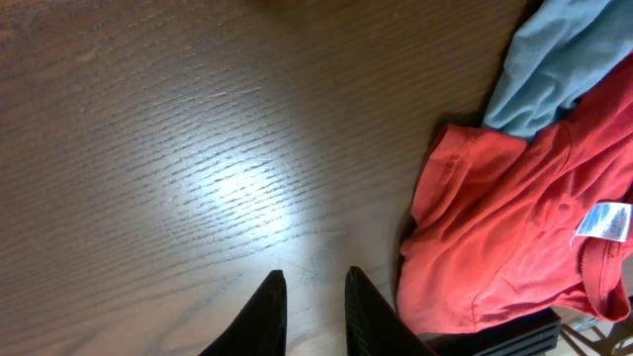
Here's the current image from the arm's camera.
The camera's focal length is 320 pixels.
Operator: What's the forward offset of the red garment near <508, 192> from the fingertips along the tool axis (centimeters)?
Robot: 11.5 centimeters.
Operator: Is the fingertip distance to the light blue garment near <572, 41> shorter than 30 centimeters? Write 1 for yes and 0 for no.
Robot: 1
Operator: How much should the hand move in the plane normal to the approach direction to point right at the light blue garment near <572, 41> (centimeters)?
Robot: Right 15.2 centimeters, up 6.6 centimeters.
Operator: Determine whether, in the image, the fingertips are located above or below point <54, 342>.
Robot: Above.
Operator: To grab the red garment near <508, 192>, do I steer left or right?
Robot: Right.
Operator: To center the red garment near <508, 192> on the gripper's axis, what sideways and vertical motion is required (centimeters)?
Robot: Right 12.7 centimeters, down 2.5 centimeters.
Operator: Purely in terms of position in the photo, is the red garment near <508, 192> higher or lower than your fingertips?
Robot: Higher.
